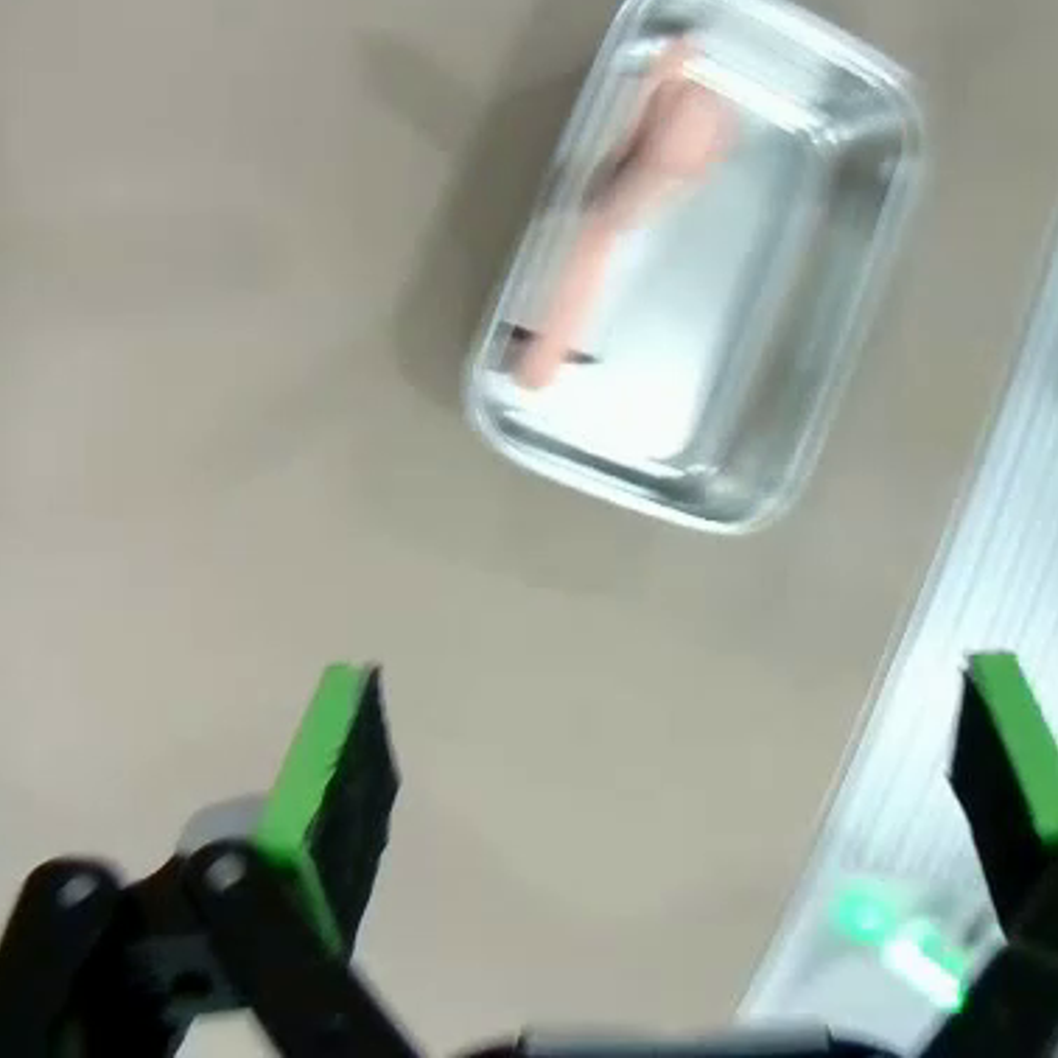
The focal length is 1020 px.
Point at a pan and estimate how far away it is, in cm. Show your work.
Pixel: (695, 247)
Endpoints: (604, 499), (804, 10)
Size in pixels = sqrt((804 - 604)^2 + (499 - 10)^2) = 528 px
True size ≈ 19.3 cm
Distance from the camera = focal length * true size / size in pixels = 1020 * 19.3 / 528 = 37.3 cm
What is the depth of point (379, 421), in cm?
37.7
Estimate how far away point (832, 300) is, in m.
0.396
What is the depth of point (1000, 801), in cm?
11.4
